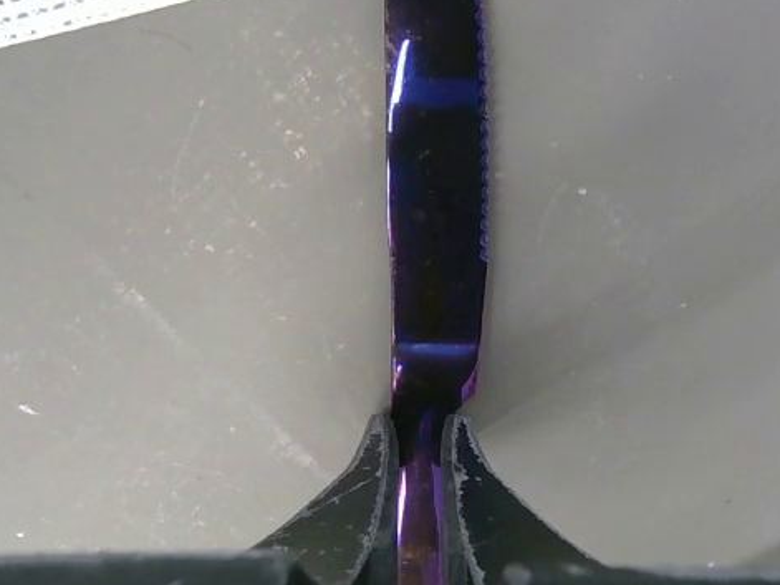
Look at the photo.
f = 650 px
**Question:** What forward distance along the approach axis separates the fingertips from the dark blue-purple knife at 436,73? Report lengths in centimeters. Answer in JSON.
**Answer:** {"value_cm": 2.5}

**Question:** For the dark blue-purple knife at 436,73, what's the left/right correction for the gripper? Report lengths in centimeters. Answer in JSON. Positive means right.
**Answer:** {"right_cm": 0.3}

